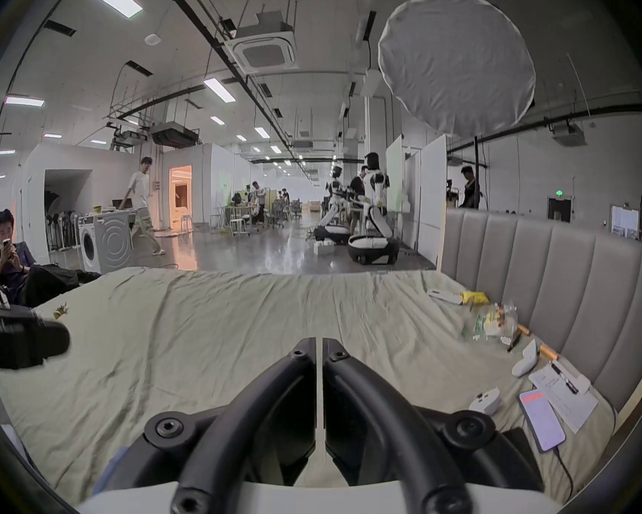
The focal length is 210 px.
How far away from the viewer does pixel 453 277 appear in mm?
938

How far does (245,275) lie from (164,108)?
7748 millimetres

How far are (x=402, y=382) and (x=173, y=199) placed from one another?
802.6 cm

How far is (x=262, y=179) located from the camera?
6.770 m

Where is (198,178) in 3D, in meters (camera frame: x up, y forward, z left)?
(2.584, 6.003, 4.063)

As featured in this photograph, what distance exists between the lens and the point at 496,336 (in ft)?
1.479

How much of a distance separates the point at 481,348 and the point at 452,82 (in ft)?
3.864

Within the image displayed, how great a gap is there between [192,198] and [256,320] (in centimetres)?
717.3

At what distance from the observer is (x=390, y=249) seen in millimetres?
2846

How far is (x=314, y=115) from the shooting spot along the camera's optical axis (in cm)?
651.4

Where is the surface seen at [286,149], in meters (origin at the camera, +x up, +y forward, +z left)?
(3.819, 6.888, 1.216)

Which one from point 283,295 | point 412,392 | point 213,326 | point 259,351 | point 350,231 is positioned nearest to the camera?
point 412,392

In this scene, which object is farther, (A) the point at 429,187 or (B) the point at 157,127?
(B) the point at 157,127

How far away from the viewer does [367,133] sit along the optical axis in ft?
17.873

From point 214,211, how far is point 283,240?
128.82 inches

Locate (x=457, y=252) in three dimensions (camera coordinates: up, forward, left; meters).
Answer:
(0.015, 0.894, -0.658)

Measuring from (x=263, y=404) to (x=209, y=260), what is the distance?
3.751m

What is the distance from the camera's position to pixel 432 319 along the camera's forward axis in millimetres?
610

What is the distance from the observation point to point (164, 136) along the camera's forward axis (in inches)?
190.37

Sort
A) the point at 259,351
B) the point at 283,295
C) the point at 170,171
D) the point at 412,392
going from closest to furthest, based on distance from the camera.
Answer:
the point at 412,392
the point at 259,351
the point at 283,295
the point at 170,171

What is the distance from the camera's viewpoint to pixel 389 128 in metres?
5.318

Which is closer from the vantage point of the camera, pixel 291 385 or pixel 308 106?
pixel 291 385
